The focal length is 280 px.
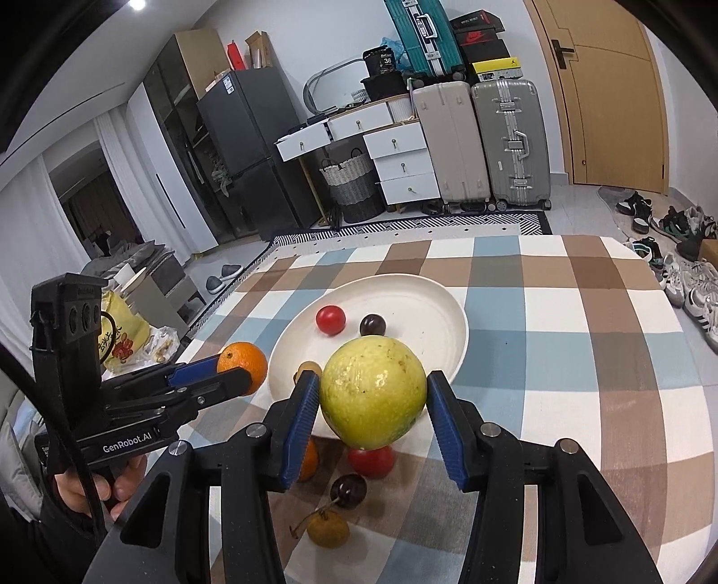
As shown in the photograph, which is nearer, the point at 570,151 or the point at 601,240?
the point at 601,240

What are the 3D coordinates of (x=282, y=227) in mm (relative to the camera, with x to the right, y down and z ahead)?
(-756, -702, 2169)

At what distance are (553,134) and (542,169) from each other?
2.085 ft

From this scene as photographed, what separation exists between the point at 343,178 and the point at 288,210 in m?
0.59

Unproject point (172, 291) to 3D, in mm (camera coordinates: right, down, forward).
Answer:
(-1317, -126, 1470)

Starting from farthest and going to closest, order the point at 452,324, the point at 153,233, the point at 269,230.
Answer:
the point at 153,233 > the point at 269,230 > the point at 452,324

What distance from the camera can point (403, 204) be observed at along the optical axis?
1.75 metres

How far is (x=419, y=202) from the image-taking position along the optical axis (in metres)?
1.65

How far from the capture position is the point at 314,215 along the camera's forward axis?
2120 mm

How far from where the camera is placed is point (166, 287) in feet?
4.71

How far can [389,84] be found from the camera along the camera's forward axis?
1.18 meters

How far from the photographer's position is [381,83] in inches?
46.37

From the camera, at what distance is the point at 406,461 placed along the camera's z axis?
17.8 centimetres

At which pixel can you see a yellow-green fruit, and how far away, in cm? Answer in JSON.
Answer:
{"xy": [373, 398], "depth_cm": 9.8}

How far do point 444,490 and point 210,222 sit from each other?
130.09 inches

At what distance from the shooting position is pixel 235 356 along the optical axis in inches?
6.92

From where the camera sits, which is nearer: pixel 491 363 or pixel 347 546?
pixel 347 546

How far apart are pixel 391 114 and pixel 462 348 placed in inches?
61.54
